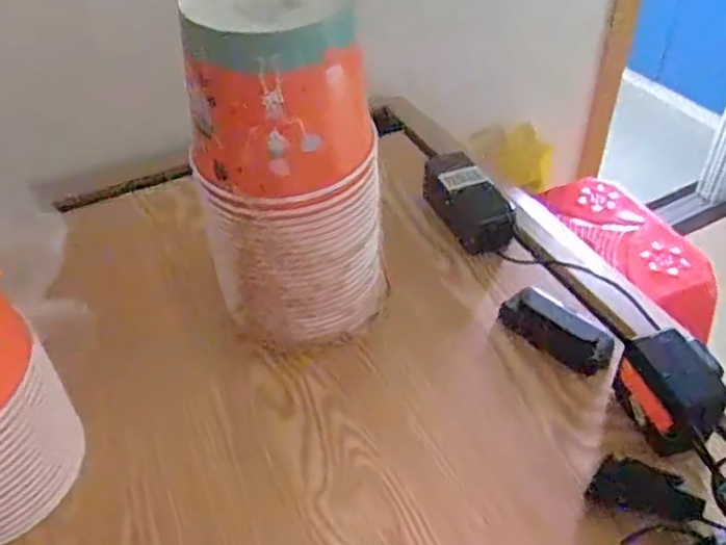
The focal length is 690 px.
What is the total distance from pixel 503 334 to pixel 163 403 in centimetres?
32.9

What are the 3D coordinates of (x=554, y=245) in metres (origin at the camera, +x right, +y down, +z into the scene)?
(0.211, -0.029, 0.755)

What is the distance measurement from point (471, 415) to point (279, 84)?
12.87 inches

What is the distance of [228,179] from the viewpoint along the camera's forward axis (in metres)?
0.54

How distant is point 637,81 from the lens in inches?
94.29

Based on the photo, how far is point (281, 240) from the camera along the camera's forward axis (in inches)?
22.95

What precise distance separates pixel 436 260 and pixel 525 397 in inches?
7.69

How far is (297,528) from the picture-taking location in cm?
53.2

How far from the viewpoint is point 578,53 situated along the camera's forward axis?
1.43 meters

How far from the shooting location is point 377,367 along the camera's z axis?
649 mm

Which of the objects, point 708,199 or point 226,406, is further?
point 708,199

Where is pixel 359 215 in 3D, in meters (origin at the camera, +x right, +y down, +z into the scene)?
(-0.003, -0.050, 0.612)

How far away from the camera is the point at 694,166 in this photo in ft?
7.57

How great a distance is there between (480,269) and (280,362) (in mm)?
234

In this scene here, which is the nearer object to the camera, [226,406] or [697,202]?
[226,406]

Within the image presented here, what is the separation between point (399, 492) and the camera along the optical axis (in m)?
0.55

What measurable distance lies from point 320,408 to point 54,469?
0.22 m

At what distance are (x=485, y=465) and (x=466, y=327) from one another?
0.15m

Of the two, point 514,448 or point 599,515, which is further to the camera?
point 514,448

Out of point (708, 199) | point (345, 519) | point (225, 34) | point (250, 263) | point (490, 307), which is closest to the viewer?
point (225, 34)

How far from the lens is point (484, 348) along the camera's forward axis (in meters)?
0.66

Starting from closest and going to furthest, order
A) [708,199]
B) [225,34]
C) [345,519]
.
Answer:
1. [225,34]
2. [345,519]
3. [708,199]

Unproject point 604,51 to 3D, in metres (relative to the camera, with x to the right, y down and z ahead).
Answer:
(0.487, -0.445, 1.382)
